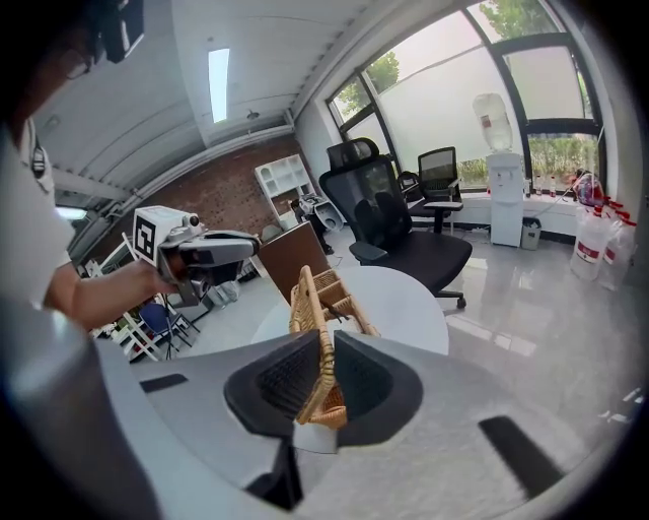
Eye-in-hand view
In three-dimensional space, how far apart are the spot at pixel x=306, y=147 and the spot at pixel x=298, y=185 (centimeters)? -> approx. 94.8 centimeters
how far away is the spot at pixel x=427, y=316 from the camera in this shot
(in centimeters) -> approx. 27.3 centimeters
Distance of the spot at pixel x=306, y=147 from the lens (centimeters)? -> approx. 308.7 centimeters
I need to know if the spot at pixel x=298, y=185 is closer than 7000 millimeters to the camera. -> yes
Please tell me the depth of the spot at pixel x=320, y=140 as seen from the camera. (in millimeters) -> approx. 2665 millimeters
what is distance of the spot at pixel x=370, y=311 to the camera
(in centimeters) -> approx. 35.2 centimeters
